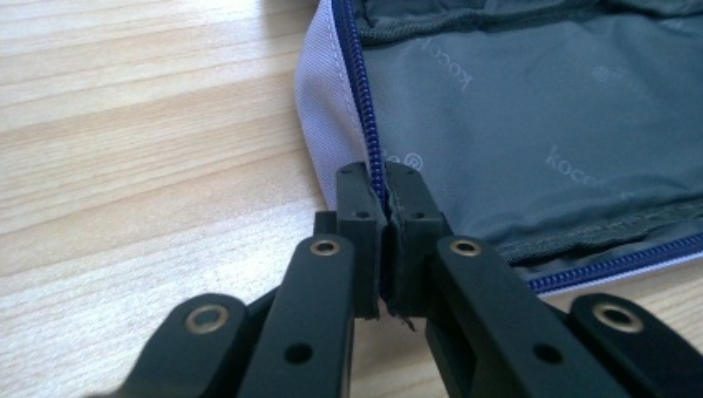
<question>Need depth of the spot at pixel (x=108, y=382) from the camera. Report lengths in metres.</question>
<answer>About 0.095 metres from the camera.</answer>
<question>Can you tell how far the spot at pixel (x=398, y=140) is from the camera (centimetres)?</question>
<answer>It's 13.1 centimetres away.</answer>
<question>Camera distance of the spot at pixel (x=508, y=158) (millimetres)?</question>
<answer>About 136 millimetres from the camera.</answer>
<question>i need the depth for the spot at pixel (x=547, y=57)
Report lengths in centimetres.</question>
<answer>About 16.5 centimetres.</answer>
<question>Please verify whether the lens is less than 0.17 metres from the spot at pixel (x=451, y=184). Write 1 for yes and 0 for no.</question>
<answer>1</answer>
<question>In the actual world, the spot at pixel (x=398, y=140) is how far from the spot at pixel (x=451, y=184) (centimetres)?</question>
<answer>Roughly 2.5 centimetres in a straight line.</answer>
